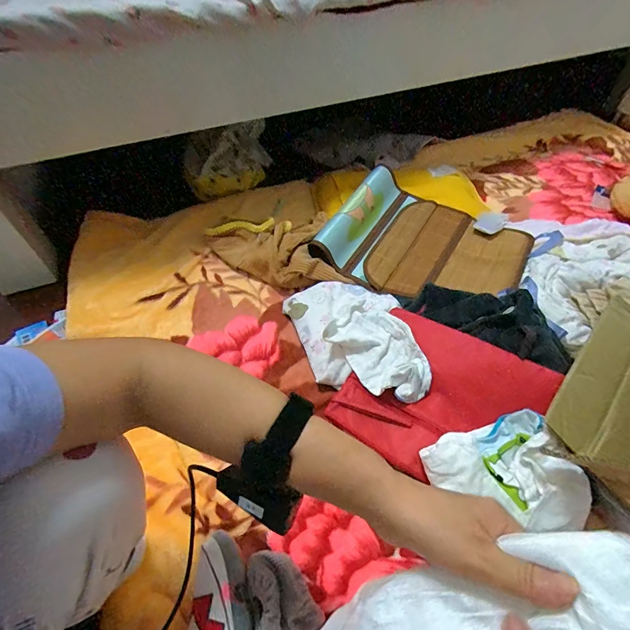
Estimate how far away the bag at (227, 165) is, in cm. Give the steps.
Edges: (184, 174), (270, 157)
Actual span ≈ 23.6 cm
Span in pixels = √((270 − 184)² + (174 − 157)²) = 88 px
Focal length ≈ 360 px
Depth = focal length × actual span / span in pixels = 360 × 23.6 / 88 = 96.5 cm
